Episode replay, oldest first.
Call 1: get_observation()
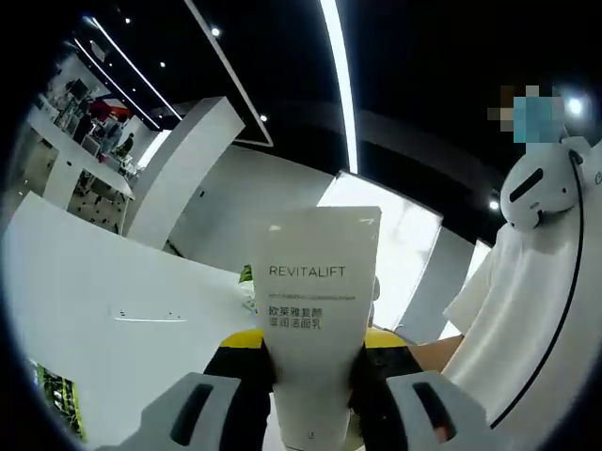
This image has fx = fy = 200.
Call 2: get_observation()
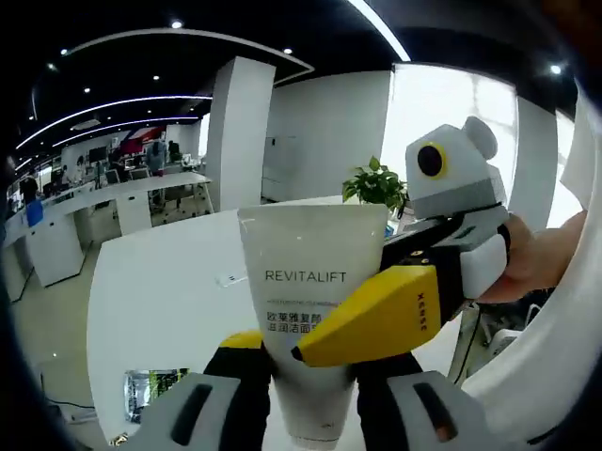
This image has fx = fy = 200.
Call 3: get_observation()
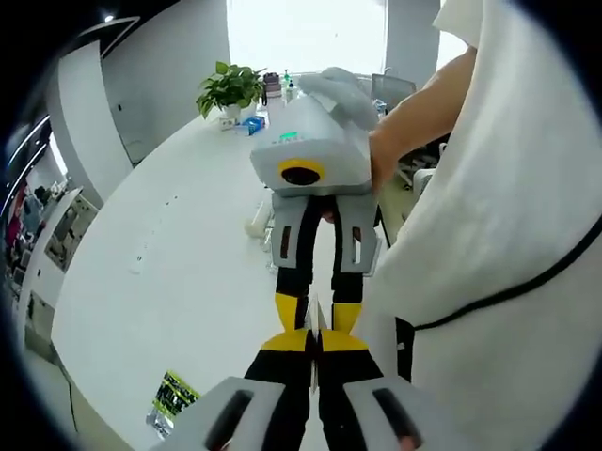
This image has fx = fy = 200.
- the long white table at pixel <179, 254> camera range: 0.38 meters
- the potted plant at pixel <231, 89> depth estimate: 0.68 meters
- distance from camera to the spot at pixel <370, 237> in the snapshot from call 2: 0.07 meters
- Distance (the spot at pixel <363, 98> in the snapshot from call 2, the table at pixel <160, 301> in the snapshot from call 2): 2.96 meters
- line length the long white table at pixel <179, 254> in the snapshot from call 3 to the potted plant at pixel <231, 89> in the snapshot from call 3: 0.79 meters
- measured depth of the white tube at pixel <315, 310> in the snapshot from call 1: 0.08 meters
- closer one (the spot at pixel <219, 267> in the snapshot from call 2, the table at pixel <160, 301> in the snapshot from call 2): the table at pixel <160, 301> in the snapshot from call 2
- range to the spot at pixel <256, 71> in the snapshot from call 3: 0.71 meters
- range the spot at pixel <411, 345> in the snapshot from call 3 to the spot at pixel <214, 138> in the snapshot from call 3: 1.03 meters
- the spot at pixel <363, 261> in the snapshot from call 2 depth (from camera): 0.07 meters
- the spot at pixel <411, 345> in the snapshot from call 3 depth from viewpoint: 0.25 meters
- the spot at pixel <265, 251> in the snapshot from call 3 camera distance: 0.38 meters
